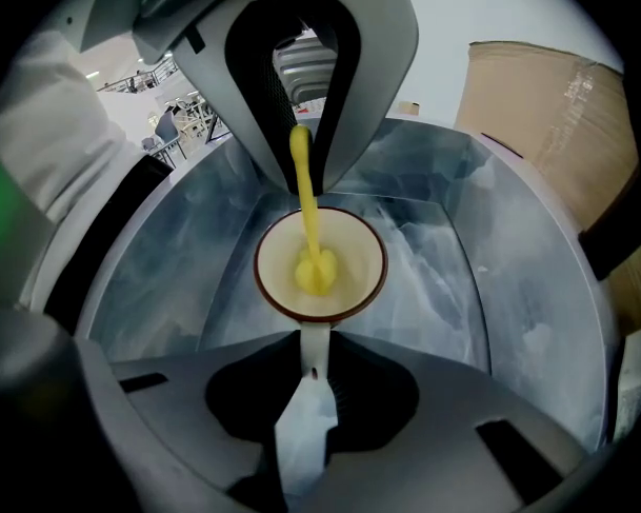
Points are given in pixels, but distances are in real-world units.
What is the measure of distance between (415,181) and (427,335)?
0.747 feet

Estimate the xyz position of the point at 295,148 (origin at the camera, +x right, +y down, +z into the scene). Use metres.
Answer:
(-0.011, -0.049, 0.064)

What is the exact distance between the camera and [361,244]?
112 millimetres

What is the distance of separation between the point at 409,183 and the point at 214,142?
0.306m

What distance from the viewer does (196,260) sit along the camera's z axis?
14.3 centimetres

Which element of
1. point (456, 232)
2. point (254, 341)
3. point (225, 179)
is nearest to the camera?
point (254, 341)

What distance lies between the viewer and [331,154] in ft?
0.210

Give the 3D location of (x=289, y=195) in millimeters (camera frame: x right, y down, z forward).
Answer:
(-54, -109, 270)

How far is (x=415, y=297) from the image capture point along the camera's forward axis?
166 mm

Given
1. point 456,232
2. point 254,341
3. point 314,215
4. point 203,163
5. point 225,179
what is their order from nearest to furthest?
point 254,341
point 314,215
point 203,163
point 225,179
point 456,232

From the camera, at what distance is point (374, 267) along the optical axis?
0.337 ft

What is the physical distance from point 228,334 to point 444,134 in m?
0.371

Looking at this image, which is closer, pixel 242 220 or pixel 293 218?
pixel 293 218

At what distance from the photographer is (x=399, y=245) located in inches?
8.08

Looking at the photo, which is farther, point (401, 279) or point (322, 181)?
point (401, 279)

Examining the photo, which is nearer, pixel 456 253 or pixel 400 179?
pixel 456 253

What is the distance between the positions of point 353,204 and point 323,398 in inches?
10.18

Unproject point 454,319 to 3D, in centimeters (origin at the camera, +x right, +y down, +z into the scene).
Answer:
(15.7, 7.4, 14.8)

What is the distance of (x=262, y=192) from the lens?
0.891ft

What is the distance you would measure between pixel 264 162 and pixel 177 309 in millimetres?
154

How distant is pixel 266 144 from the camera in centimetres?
6.3

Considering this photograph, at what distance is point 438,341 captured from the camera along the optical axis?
0.137 meters

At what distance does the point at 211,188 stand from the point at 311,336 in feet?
0.613
